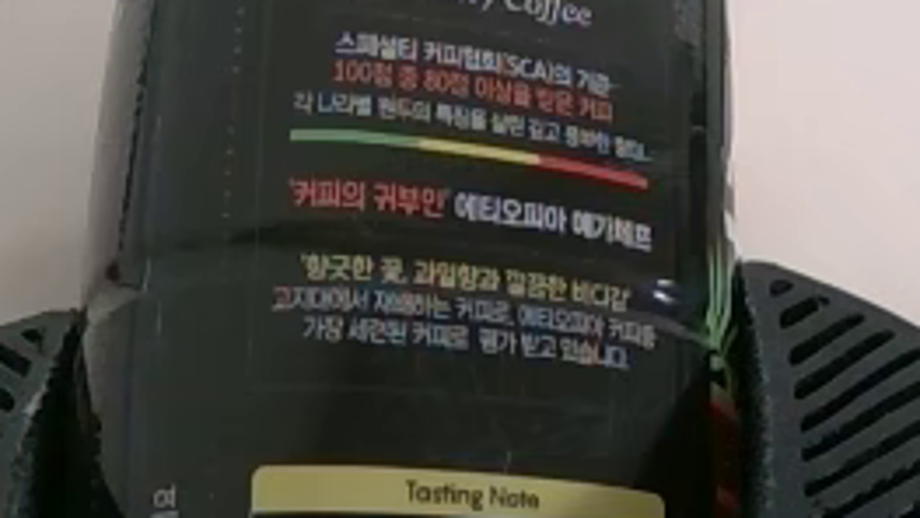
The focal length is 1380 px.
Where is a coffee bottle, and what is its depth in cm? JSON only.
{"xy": [390, 344], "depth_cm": 9.9}
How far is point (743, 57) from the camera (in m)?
0.242
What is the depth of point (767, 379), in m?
0.105
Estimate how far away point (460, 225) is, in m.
0.103
